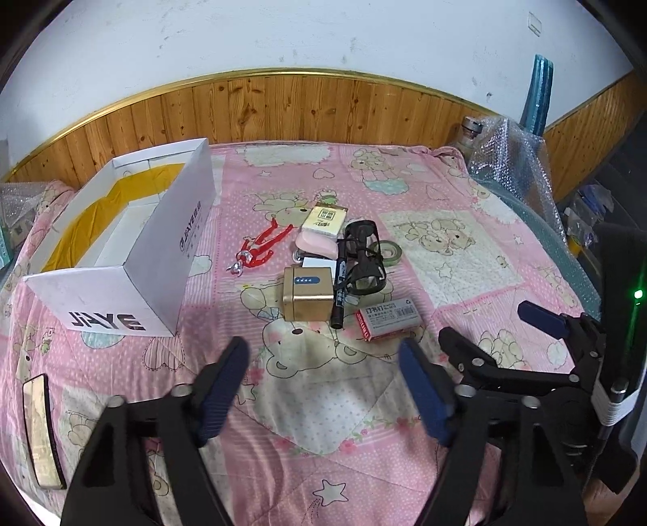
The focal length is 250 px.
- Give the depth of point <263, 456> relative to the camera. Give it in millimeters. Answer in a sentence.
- The distance from the camera to point <263, 456> is 176 mm.
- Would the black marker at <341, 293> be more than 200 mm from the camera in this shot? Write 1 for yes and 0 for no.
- 1
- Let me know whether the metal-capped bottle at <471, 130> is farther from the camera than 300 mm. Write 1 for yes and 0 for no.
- 1
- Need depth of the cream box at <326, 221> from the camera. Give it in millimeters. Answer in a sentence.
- The depth of the cream box at <326, 221> is 369 mm.
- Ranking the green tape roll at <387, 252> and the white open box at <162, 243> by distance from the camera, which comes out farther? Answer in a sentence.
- Given the green tape roll at <387, 252> and the white open box at <162, 243>, the farther one from the lens is the green tape roll.
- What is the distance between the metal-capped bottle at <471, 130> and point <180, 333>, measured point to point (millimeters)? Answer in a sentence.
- The Euclidean distance from the metal-capped bottle at <471, 130> to point <180, 333> measures 840 mm.
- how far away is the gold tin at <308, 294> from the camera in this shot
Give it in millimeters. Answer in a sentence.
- The camera is separated from the gold tin at <308, 294> by 246 mm.
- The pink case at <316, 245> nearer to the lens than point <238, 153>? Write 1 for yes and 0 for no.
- 1
